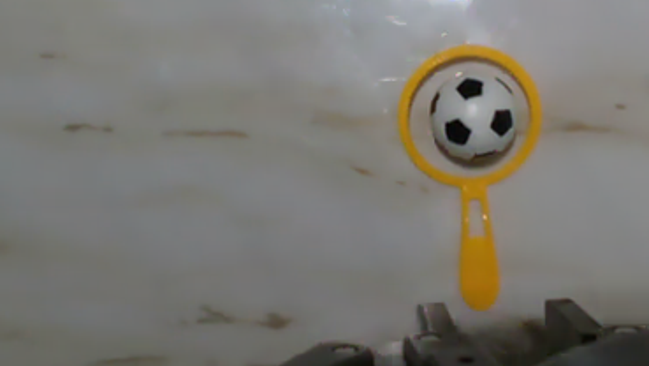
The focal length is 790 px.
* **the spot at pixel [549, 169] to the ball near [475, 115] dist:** 52 millimeters
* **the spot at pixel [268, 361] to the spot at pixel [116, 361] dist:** 65 millimeters
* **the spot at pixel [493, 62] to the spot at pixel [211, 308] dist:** 158 millimeters
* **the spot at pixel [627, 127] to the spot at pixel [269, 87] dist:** 150 millimeters
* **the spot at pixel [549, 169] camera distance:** 328 millimeters
